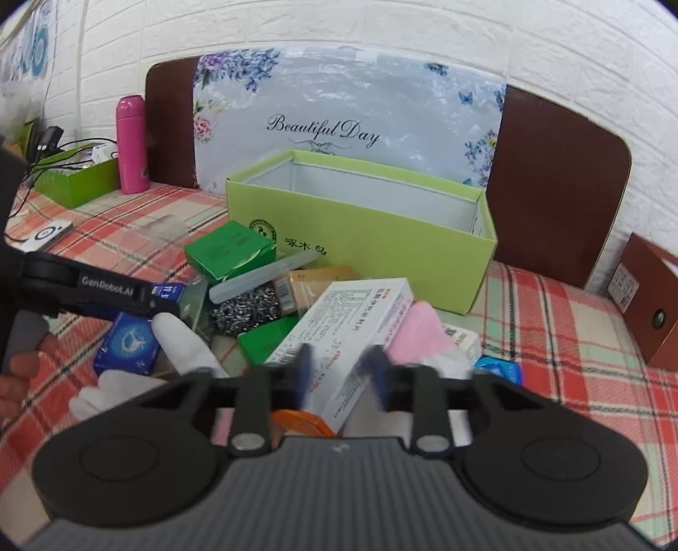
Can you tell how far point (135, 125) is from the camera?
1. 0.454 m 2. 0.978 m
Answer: 1.
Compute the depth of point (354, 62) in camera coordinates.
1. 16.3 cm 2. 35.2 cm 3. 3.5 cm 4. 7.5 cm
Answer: 2.
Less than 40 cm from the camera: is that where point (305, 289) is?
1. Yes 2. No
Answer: 1.
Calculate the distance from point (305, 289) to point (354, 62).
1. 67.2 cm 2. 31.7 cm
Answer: 2.
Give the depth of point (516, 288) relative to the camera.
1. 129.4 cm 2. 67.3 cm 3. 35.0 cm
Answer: 3.
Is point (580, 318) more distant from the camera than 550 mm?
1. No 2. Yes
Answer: 1.
